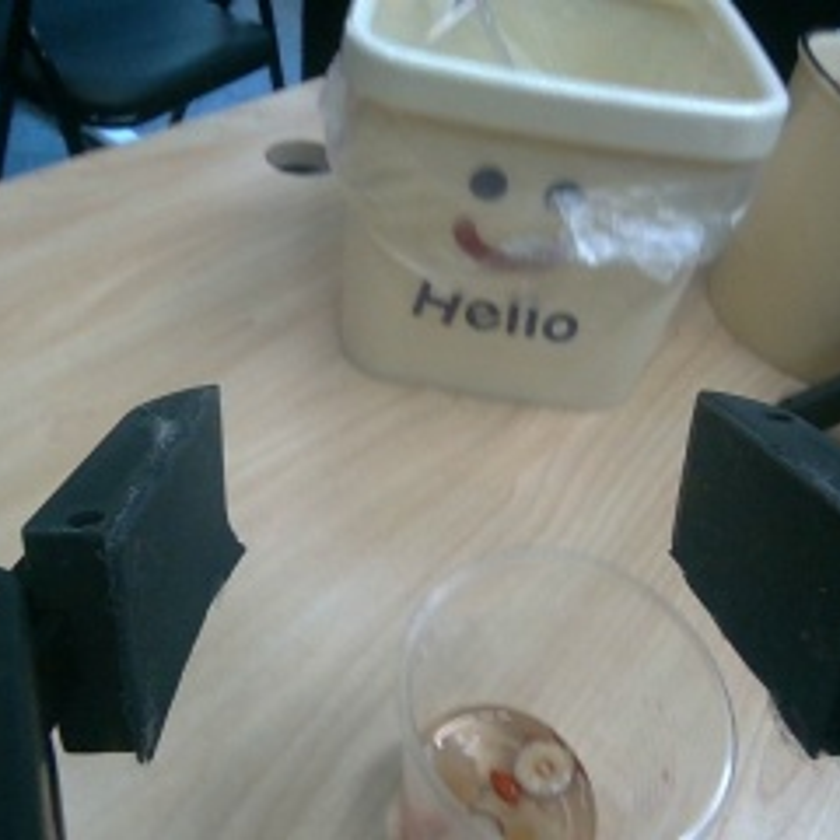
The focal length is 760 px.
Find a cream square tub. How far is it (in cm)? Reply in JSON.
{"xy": [544, 194], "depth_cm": 27.1}
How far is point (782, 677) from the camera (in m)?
0.083
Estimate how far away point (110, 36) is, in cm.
100.6
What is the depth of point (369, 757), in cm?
23.2
